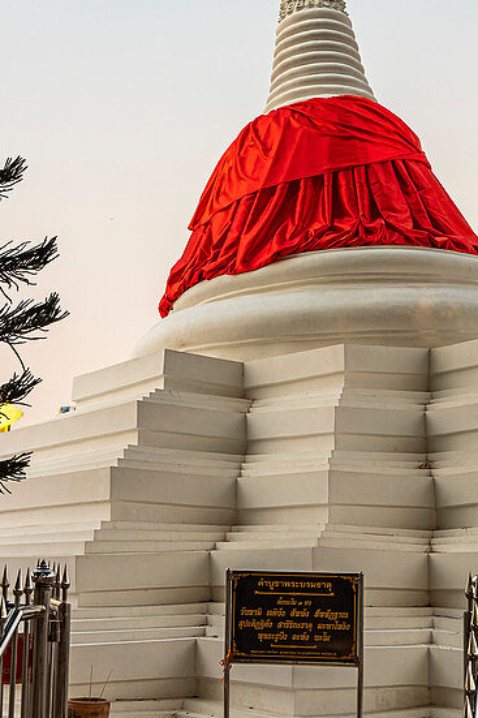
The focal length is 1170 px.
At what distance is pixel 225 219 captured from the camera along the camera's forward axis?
15.2 m

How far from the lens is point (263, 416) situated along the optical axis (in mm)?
12087

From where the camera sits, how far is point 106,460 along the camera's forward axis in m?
11.4

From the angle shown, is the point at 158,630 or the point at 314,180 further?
the point at 314,180

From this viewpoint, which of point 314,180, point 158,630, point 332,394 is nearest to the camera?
point 158,630

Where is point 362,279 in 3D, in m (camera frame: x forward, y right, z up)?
(13.47, 1.43, 0.92)

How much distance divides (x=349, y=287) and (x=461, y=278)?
141cm

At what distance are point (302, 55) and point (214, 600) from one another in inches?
339

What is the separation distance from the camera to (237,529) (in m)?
11.4

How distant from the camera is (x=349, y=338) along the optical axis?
1294 centimetres

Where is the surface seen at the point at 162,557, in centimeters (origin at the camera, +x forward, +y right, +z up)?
(1039, -65, -170)

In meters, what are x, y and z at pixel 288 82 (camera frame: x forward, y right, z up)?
(16.15, 0.69, 3.87)

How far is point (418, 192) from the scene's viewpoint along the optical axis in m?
14.8

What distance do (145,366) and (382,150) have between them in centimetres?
444

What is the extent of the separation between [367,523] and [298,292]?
11.6 feet

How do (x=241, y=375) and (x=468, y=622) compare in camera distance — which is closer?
(x=468, y=622)

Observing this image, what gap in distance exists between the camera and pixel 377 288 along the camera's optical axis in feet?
43.4

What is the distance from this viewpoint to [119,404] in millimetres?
12061

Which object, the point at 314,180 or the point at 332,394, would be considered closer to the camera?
the point at 332,394

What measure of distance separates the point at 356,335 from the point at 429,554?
3309 mm

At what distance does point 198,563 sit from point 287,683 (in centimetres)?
208

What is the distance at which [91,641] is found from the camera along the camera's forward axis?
9531mm

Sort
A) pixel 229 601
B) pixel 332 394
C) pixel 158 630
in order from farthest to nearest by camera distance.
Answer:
1. pixel 332 394
2. pixel 158 630
3. pixel 229 601
